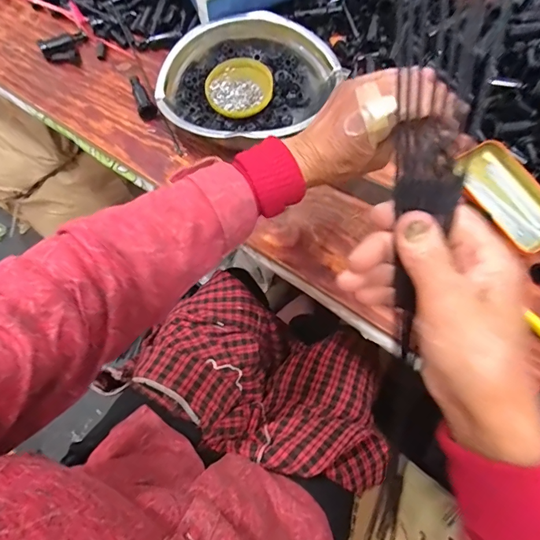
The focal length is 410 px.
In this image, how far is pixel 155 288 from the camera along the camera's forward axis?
12.69 inches

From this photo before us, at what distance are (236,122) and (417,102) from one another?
0.24 meters

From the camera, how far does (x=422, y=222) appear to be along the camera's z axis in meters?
0.23

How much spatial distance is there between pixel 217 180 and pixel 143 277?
10.0 cm

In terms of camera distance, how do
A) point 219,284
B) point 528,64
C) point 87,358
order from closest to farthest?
point 87,358 → point 528,64 → point 219,284

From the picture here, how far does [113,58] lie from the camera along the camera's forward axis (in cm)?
58.2

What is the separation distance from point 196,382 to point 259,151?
36.0 centimetres

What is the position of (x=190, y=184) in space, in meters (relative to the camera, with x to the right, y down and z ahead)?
(-0.066, -0.071, 0.337)

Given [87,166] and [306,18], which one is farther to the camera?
[87,166]

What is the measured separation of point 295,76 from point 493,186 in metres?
0.29

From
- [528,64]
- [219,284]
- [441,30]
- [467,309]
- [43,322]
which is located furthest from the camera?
[219,284]

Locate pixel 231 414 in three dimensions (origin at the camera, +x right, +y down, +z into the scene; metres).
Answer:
(-0.055, 0.206, 0.576)

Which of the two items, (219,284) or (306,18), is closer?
(306,18)

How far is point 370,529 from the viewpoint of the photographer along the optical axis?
0.86 meters

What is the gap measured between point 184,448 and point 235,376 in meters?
0.16

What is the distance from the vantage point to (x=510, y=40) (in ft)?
1.76

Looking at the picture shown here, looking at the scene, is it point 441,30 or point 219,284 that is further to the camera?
point 219,284

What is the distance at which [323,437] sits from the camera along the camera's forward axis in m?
0.54

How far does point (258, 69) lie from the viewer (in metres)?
0.53

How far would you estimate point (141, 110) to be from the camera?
53.0 centimetres

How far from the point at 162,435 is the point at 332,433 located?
0.22m

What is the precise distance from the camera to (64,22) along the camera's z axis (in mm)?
599

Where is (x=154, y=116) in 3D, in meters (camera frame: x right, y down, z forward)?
(-0.153, -0.203, 0.536)
